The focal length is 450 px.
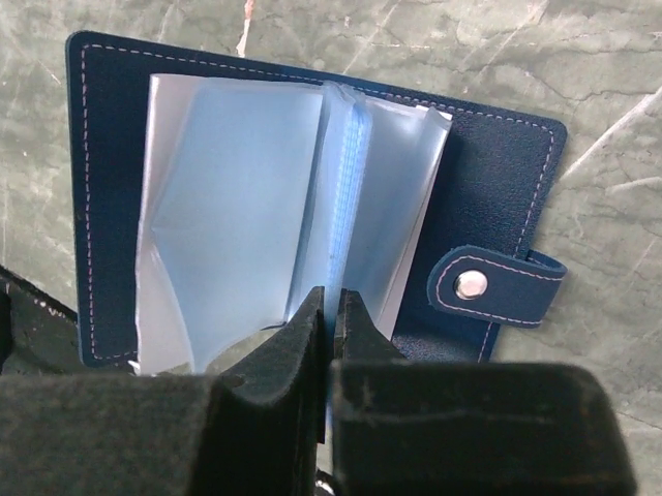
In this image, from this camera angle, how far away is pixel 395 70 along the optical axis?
14.9 cm

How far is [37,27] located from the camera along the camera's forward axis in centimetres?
21.6

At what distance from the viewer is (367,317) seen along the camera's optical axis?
11.9cm

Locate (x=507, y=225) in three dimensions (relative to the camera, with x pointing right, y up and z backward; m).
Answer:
(0.057, 0.007, -0.141)

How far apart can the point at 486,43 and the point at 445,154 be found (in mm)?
36

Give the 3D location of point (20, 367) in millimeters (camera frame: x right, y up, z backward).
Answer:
(-204, -79, -304)

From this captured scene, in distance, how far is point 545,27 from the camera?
0.415ft

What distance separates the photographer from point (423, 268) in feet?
0.499

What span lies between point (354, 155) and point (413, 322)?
79 millimetres

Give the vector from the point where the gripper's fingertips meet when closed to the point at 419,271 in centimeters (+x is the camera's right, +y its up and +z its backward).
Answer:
(2.8, 1.0, -0.3)

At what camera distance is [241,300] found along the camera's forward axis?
0.151 meters

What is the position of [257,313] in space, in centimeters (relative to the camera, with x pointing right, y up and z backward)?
(-2.5, -2.2, -15.6)

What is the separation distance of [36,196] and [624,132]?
0.278 m

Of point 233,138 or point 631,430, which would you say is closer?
point 233,138

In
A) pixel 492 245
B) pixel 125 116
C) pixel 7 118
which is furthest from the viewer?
pixel 7 118

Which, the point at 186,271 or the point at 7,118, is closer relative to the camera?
the point at 186,271

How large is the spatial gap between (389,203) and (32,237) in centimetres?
23.5

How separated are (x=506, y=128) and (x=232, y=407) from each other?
0.409ft

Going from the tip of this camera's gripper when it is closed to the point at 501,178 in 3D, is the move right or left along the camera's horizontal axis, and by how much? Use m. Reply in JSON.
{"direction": "right", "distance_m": 0.051}

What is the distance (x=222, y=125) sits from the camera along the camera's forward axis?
0.400 ft

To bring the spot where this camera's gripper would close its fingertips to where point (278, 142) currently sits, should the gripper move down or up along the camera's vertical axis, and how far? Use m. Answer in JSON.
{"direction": "up", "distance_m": 0.049}

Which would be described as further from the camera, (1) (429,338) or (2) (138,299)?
(1) (429,338)

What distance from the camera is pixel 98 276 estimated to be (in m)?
0.138

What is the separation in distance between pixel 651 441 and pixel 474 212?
0.100 m

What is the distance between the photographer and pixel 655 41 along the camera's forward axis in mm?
116

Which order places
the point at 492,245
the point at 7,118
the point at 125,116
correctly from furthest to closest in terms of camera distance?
the point at 7,118
the point at 492,245
the point at 125,116

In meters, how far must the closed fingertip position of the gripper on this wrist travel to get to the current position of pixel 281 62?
0.090
